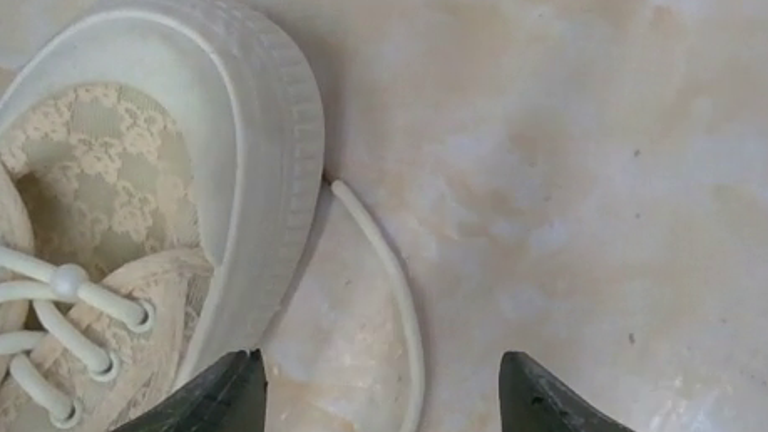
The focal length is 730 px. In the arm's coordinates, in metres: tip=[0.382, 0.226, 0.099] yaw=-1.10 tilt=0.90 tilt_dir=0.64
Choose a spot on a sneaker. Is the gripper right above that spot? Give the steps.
Sneaker: at (126, 226)
Where the gripper would land: (431, 334)
Gap right in the image ≈ -0.083 m
Gap up in the image ≈ 0.032 m
Image right, in the arm's axes = (cos(yaw), sin(yaw)) = (cos(-1.10), sin(-1.10)) = (0.454, -0.891)
Image up, in the arm's axes = (-sin(yaw), cos(yaw)) = (0.891, 0.454)
Move = gap right * image right + gap up * image up = -0.083 * (0.454, -0.891) + 0.032 * (0.891, 0.454) = (-0.009, 0.088) m
Target = tip + move = (0.382, 0.226) + (-0.009, 0.088) = (0.373, 0.314) m
Length of the move = sqrt((-0.009)^2 + 0.088^2) = 0.088 m
Lined up (within 0.02 m)? 0.088 >= 0.02, so no
